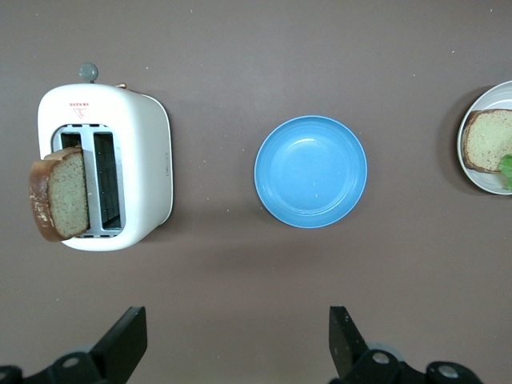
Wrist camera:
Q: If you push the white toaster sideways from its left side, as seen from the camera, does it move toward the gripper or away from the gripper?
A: Toward the gripper
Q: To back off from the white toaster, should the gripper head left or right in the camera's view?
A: Right
